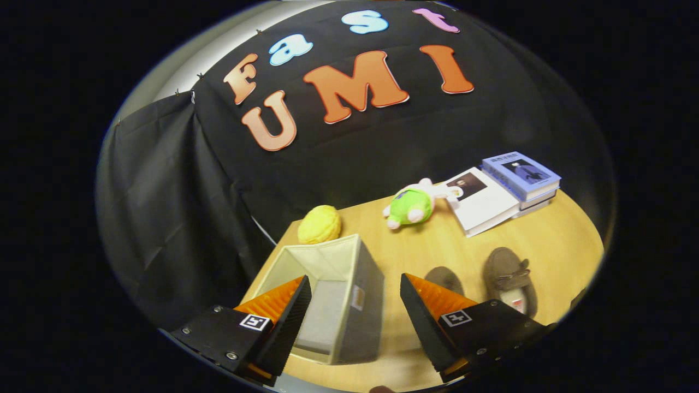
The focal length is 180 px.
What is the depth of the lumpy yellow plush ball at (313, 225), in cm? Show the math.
Real size ≈ 14.5 cm
Endpoints: (297, 229), (340, 219)
Apparent size = √((340 - 297)² + (229 - 219)²) = 44 px
Depth = focal length · real size / apparent size = 180 · 14.5 / 44 = 59.3 cm
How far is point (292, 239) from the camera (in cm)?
69.6
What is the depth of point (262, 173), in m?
0.844
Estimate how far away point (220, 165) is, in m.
0.842
